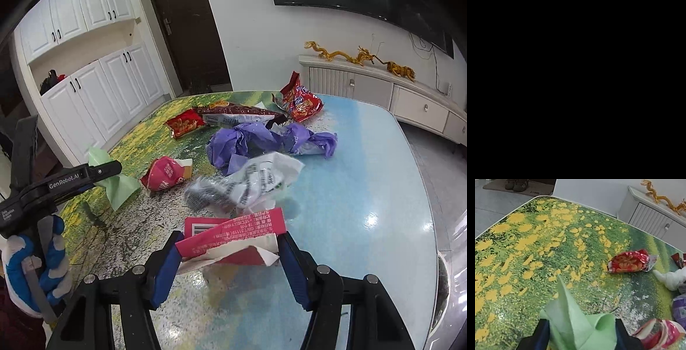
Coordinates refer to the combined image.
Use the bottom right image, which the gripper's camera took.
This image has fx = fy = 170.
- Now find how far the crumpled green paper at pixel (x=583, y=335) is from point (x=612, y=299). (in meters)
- approx 0.105 meters
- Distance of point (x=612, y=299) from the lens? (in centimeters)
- 19.8 centimeters, roughly.
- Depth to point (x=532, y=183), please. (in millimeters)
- Roughly 1838 millimeters.
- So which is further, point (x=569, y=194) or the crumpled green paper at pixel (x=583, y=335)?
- My answer is point (x=569, y=194).
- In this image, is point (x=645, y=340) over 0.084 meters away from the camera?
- Yes.
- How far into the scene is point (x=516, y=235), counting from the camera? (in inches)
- Roughly 9.4 inches from the viewpoint.
